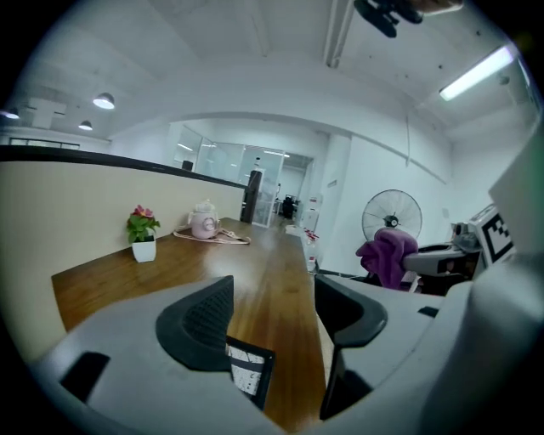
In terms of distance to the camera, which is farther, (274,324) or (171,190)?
(171,190)

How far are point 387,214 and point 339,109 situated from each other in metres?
1.66

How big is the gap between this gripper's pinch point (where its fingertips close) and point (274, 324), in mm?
215

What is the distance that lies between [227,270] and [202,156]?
4725 mm

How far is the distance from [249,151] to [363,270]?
4.32 metres

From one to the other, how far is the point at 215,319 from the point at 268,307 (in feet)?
0.87

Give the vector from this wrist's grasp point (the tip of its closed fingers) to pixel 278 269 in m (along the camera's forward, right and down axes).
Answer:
(0.341, 0.004, 0.149)

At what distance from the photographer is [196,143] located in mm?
3514

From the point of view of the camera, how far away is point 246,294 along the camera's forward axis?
0.977 feet

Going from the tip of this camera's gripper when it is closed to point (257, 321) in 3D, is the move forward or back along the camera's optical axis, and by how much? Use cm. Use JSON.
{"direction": "forward", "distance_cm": 11.5}

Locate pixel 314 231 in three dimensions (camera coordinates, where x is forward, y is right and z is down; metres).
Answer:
(2.854, 0.898, 0.375)

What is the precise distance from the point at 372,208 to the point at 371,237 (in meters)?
0.38

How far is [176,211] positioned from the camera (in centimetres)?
49.3

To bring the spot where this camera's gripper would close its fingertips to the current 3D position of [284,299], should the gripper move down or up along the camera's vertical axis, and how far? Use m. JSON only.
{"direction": "down", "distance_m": 0.175}

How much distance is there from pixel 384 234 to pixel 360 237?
188.6cm

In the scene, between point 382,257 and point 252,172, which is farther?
point 252,172

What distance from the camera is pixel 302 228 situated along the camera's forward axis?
2.48 metres

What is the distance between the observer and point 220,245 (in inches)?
20.38

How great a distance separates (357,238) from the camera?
1.70m

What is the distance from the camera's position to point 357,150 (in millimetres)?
1546

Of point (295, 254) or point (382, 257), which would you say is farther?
point (295, 254)

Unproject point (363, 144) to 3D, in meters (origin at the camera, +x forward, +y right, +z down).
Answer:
(1.518, 1.298, -1.038)

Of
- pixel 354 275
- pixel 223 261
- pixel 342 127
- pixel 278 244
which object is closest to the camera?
pixel 223 261

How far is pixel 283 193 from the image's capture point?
4.71m

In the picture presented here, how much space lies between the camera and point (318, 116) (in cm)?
153.5

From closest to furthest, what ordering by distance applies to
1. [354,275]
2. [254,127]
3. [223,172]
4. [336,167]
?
1. [354,275]
2. [336,167]
3. [254,127]
4. [223,172]

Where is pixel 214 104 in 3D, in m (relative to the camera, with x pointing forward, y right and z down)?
(1.729, -1.077, -1.974)
